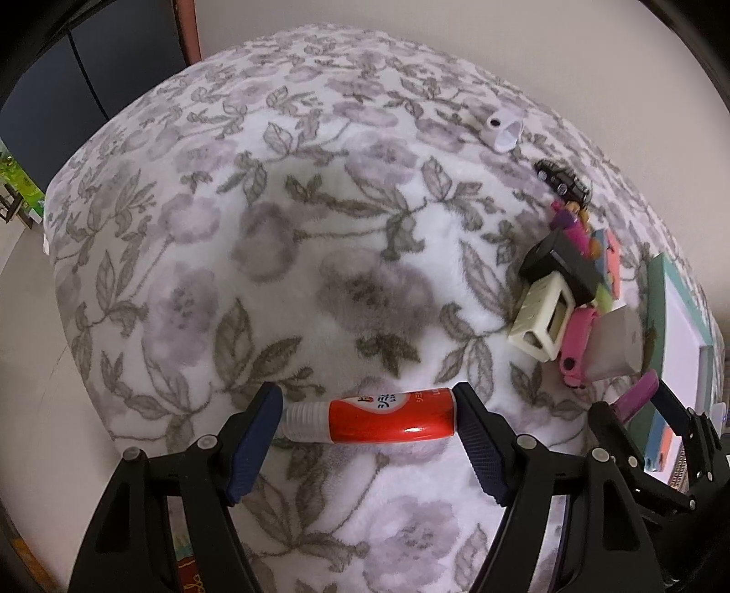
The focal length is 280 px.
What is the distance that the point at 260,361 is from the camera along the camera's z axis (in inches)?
5.97

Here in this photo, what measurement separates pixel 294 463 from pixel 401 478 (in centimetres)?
6.0

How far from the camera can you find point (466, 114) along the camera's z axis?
0.822ft

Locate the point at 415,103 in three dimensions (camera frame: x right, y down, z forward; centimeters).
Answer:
(5.8, -23.7, 24.7)

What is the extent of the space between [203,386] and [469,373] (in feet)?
0.525

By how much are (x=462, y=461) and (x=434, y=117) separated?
0.314 meters

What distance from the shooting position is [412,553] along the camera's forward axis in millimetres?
120

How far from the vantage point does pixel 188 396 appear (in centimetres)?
14.0

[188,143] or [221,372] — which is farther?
[188,143]

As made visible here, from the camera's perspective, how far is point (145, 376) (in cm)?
14.0

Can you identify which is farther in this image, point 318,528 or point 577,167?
point 577,167

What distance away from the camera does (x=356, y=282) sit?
0.171 m

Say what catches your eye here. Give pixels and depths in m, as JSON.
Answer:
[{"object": "floral blanket", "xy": [283, 256], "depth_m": 0.173}, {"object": "red glue tube", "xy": [371, 421], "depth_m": 0.111}]

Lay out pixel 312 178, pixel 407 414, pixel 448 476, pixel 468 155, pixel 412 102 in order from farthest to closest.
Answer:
pixel 412 102 > pixel 468 155 > pixel 312 178 > pixel 448 476 > pixel 407 414

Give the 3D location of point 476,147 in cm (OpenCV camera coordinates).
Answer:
(11.2, -16.6, 22.9)

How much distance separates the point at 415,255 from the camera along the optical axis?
0.592ft

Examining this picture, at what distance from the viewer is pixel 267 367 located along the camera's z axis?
151 millimetres

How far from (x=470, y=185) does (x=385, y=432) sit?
0.664 ft
